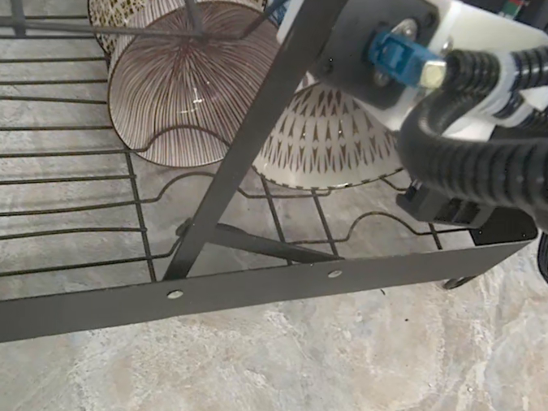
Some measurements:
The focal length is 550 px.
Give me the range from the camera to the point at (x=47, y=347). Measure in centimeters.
28.8 centimeters
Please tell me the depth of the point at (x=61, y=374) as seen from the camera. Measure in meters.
0.284 meters
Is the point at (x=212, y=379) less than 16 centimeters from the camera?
No
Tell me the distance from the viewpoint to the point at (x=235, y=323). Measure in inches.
13.4 inches
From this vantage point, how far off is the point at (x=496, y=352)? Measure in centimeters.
41.3 centimeters
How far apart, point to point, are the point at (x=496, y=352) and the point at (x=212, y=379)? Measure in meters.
0.223 meters
